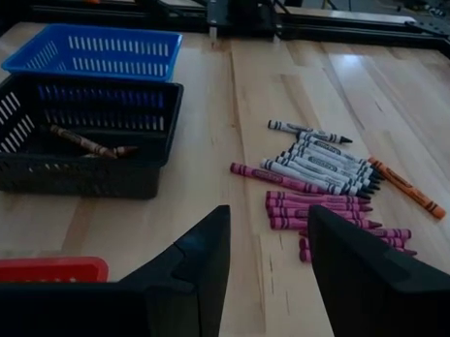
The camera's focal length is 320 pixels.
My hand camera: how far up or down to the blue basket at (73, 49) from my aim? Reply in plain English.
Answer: In the end effector frame, the vertical misalignment between the approach axis and the blue basket at (73, 49) is 5.2 centimeters up.
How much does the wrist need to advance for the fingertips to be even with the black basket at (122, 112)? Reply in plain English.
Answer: The forward offset of the black basket at (122, 112) from the gripper's fingertips along the gripper's axis is 20.5 centimeters.
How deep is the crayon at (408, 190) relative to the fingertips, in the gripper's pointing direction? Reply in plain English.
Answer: In the pointing direction, the distance still to close between the jaws and the crayon at (408, 190) is 16.7 centimeters.
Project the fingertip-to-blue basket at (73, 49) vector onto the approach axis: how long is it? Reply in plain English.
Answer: The approach depth from the fingertips to the blue basket at (73, 49) is about 30.1 centimeters.
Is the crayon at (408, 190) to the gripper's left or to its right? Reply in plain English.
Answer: To bring the tool in line with the crayon at (408, 190), nudge it right.
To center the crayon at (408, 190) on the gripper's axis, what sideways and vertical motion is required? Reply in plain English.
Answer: To center the crayon at (408, 190) on the tool axis, the gripper moves 14.6 centimeters right and 6.9 centimeters down.
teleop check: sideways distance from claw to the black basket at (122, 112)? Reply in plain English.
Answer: The off-center distance of the black basket at (122, 112) from the gripper centerline is 12.3 centimeters left.
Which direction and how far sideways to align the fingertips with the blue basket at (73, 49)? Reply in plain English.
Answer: Compared with the fingertips, the blue basket at (73, 49) sits off to the side by 20.9 centimeters left.
